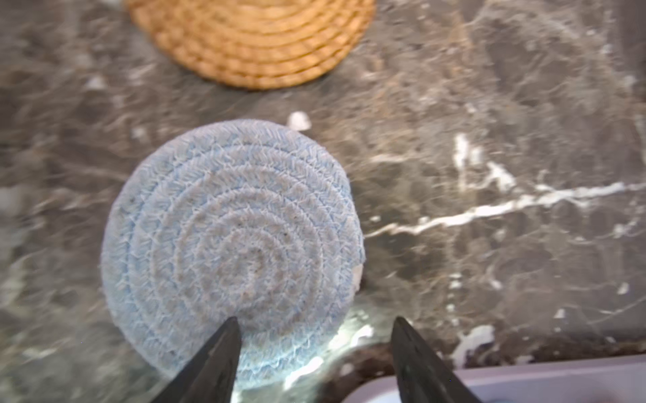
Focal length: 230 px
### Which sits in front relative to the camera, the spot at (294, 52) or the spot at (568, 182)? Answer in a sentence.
I'd say the spot at (294, 52).

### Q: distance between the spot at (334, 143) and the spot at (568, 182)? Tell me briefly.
approx 14.0cm

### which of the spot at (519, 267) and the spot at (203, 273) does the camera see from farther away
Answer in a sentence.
The spot at (519, 267) is the farther one.

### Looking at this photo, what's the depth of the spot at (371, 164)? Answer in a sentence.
The camera is 10.7cm from the spot at (371, 164).

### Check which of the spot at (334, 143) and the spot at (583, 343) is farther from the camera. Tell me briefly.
Probably the spot at (583, 343).

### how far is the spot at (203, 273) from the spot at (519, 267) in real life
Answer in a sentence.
That's roughly 16.7cm.

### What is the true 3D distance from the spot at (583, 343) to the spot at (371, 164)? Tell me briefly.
18.0cm

